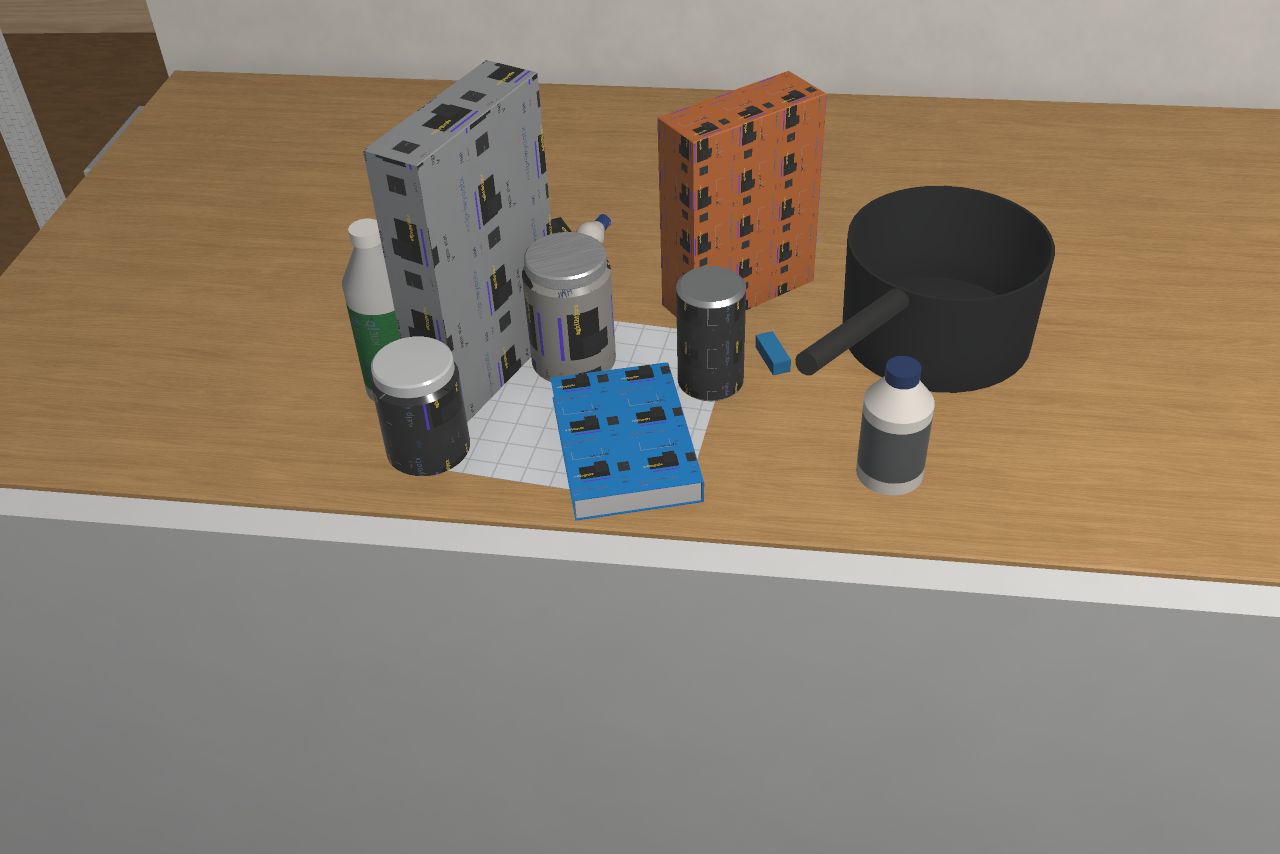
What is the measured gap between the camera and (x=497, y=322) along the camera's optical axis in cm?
125.9

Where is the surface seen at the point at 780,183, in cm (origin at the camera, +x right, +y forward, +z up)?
(14.2, 130.7, 24.6)

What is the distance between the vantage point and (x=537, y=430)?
1.26m

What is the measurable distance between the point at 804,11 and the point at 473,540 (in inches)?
46.55

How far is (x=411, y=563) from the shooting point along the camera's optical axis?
697 mm

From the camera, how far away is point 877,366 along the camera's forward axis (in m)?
1.30

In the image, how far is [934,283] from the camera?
1.41 metres

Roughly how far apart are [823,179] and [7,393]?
94.5 cm

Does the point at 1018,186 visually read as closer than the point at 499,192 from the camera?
No

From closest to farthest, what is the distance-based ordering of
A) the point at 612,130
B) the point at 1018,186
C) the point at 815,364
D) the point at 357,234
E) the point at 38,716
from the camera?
the point at 38,716, the point at 815,364, the point at 357,234, the point at 1018,186, the point at 612,130

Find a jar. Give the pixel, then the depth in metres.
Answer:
[569, 305], 1.231 metres

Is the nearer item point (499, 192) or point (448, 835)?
point (448, 835)

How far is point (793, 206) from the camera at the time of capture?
1338 millimetres

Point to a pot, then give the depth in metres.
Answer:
[943, 263], 1.405 metres

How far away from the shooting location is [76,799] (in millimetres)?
924

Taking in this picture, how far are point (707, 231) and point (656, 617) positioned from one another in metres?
0.66

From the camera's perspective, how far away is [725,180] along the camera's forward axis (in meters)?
1.26

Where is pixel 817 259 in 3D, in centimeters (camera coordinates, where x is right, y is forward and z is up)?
(19.9, 145.6, 18.8)

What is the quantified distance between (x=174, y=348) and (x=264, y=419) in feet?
0.55
